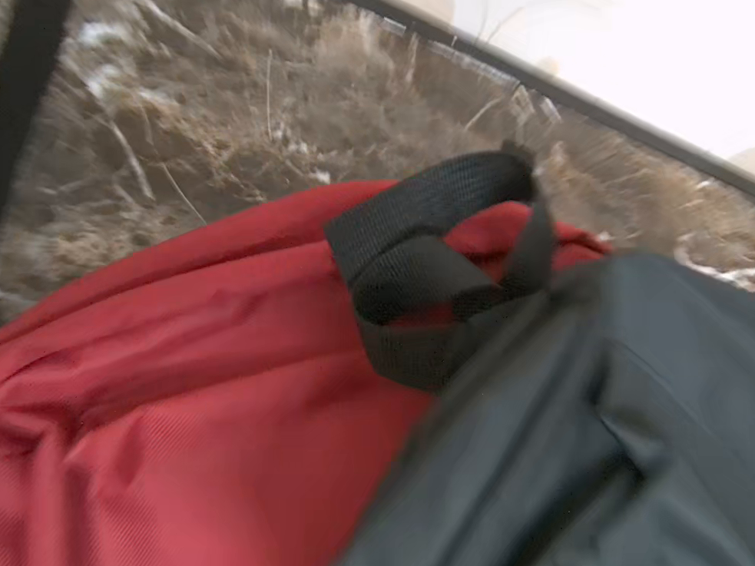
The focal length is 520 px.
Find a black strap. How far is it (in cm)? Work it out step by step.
Pixel: (403, 273)
Opposite edges: (355, 307), (554, 231)
Size in the image = sqrt((554 - 355)^2 + (307 - 231)^2) = 213 px
True size ≈ 8.4 cm
Distance = focal length * true size / size in the image = 520 * 8.4 / 213 = 20.5 cm
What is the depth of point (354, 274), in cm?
20.3
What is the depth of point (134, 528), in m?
0.195
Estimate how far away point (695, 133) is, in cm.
45.8
